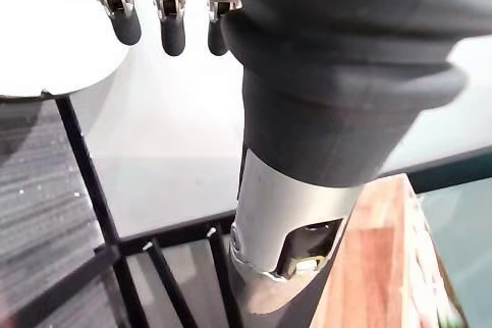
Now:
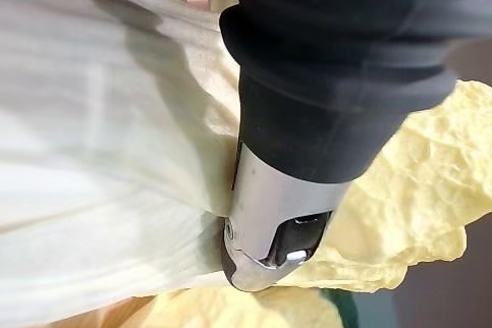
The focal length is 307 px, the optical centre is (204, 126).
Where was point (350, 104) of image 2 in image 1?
on the gripper
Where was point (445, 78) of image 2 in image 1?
on the gripper
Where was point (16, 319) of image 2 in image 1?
out of view
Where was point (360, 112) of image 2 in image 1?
on the gripper
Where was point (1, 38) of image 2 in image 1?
out of view
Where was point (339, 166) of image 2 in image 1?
on the gripper
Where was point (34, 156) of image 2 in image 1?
out of view
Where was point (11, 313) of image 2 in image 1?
out of view
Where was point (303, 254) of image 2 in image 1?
on the gripper
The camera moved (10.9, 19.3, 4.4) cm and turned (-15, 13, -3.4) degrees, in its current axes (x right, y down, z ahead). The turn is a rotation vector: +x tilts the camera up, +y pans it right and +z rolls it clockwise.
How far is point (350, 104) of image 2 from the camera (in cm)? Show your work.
Same point in image 1: it moves with the camera, so can't triangulate
Depth ~ 6.5 cm
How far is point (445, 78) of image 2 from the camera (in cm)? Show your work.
Same point in image 1: it moves with the camera, so can't triangulate
Depth ~ 6.3 cm
